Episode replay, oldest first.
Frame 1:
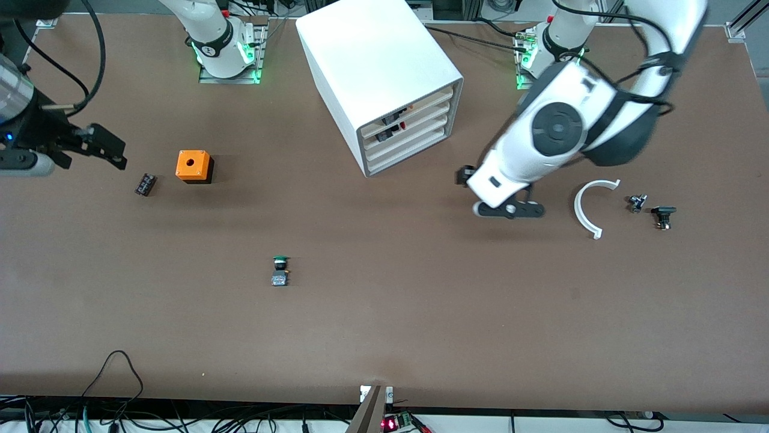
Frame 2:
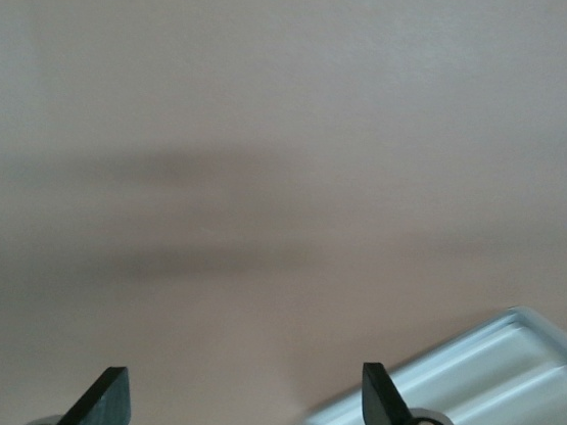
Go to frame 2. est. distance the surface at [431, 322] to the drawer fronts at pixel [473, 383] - 7 centimeters
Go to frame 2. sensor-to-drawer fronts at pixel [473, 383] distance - 39 centimeters
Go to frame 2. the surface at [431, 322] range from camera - 43 centimeters
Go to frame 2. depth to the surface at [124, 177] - 37 centimeters
